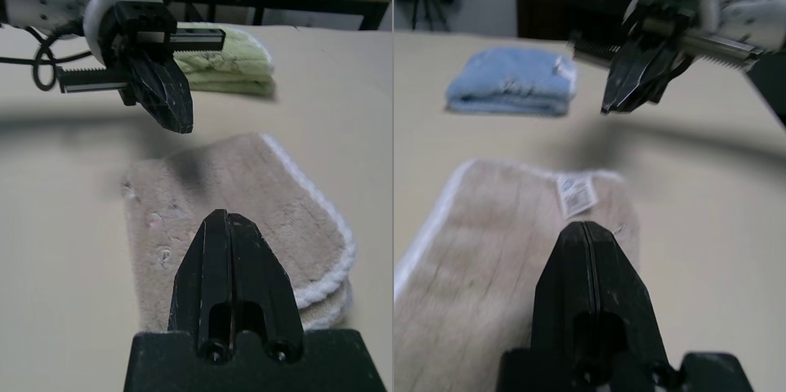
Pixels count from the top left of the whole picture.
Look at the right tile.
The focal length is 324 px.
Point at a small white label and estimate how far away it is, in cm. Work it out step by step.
Position in the image: (575, 194)
Edges: (559, 197), (593, 188)
Span in pixels = sqrt((593 - 559)**2 + (197 - 188)**2) = 35 px
Actual span ~ 2.5 cm
Depth = focal length * actual span / span in pixels = 324 * 2.5 / 35 = 23.1 cm
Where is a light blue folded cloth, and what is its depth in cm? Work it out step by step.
Position in the image: (511, 79)
Edges: (454, 78), (575, 83)
Span in pixels = sqrt((575 - 454)**2 + (83 - 78)**2) = 121 px
Actual span ~ 15.3 cm
Depth = focal length * actual span / span in pixels = 324 * 15.3 / 121 = 41.0 cm
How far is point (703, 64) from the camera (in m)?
0.595
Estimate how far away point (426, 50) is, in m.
0.622
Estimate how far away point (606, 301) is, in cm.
8.0
